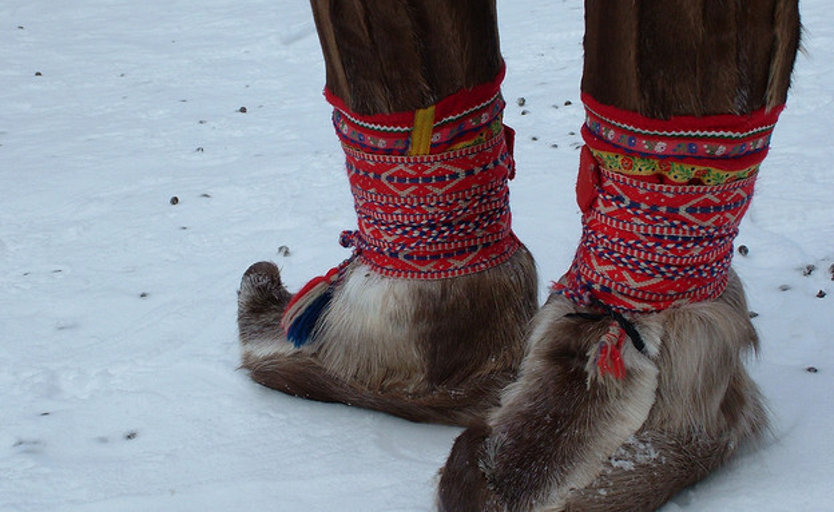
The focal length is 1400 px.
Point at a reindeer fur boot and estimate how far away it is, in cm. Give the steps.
Pixel: (406, 272)
Edges: (345, 403), (500, 76)
Apparent size = √((500 − 345)² + (403 − 76)²) = 362 px
Physical size ≈ 35.3 cm
Depth = focal length × physical size / apparent size = 1400 × 35.3 / 362 = 136.5 cm
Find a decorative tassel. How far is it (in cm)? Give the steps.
Pixel: (309, 305)
Edges: (288, 340), (350, 258)
Apparent size = √((350 − 288)² + (340 − 258)²) = 103 px
Physical size ≈ 10.5 cm
Depth = focal length × physical size / apparent size = 1400 × 10.5 / 103 = 142.7 cm
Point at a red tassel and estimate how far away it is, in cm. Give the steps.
Pixel: (612, 352)
Edges: (611, 374), (614, 321)
Apparent size = √((614 − 611)² + (374 − 321)²) = 53 px
Physical size ≈ 4.6 cm
Depth = focal length × physical size / apparent size = 1400 × 4.6 / 53 = 121.5 cm
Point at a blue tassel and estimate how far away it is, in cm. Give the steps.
Pixel: (308, 320)
Edges: (293, 344), (329, 289)
Apparent size = √((329 − 293)² + (344 − 289)²) = 66 px
Physical size ≈ 6.7 cm
Depth = focal length × physical size / apparent size = 1400 × 6.7 / 66 = 142.1 cm
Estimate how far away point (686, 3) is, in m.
1.14
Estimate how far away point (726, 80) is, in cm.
116.5
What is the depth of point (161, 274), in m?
1.76
